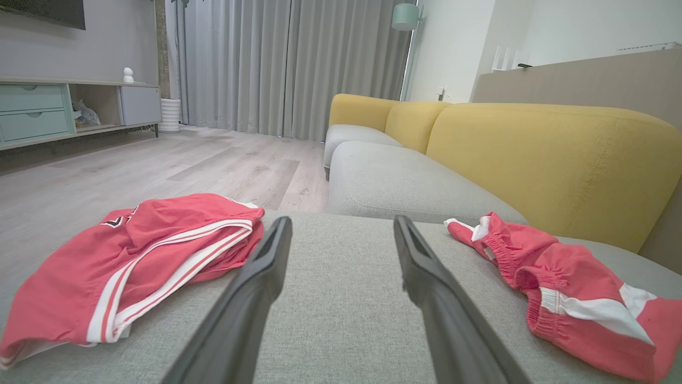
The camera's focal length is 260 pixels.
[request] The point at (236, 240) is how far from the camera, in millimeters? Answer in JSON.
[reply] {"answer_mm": 297}
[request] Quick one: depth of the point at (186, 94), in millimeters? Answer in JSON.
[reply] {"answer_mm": 3354}
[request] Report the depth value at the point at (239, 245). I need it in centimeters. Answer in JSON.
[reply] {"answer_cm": 30.7}
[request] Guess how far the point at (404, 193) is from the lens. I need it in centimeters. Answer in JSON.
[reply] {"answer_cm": 74.4}
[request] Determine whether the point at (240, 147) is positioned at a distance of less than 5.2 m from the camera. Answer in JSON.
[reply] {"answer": true}
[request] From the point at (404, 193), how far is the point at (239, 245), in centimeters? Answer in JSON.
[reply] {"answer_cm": 53.6}
